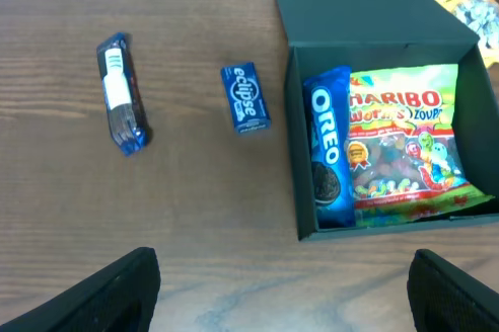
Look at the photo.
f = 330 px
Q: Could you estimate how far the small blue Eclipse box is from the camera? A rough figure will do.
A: 14 in
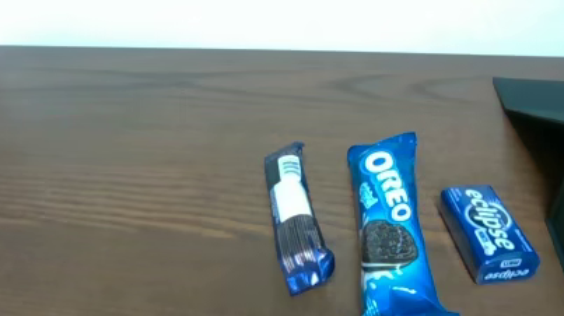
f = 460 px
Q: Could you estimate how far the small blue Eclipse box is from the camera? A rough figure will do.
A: 11 in
